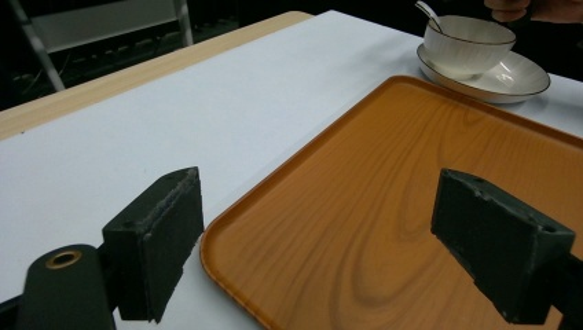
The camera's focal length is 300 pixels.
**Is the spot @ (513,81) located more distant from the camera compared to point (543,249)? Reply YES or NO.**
YES

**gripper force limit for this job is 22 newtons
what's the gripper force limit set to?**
the gripper force limit is 22 newtons.

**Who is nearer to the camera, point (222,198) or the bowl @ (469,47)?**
point (222,198)

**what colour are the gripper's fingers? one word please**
black

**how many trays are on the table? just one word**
one

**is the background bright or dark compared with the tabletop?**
the background is much darker than the tabletop.

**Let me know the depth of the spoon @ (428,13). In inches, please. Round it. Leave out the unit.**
17

